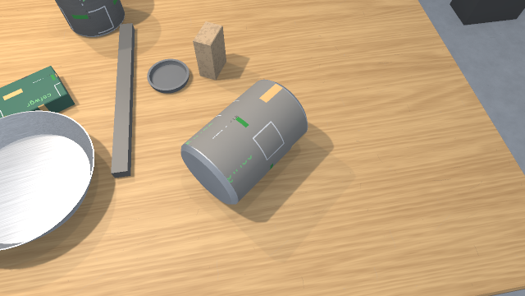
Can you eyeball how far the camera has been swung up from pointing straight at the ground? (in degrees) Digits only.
30
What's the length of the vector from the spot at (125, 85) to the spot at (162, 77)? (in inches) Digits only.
1.8
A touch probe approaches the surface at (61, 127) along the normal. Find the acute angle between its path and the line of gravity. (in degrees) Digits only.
62
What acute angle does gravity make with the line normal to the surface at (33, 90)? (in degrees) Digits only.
0
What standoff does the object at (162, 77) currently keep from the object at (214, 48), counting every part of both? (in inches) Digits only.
0.5
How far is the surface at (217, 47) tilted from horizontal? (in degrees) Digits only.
90
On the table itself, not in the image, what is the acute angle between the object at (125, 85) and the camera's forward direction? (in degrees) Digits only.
11
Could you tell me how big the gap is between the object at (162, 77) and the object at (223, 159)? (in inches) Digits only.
3.5
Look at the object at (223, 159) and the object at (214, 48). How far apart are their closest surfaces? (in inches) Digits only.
2.6
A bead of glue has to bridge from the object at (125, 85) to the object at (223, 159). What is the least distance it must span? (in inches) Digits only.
2.5
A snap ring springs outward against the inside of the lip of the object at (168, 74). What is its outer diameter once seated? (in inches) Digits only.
1.8
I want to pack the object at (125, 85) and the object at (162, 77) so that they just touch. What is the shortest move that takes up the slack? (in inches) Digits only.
0.7
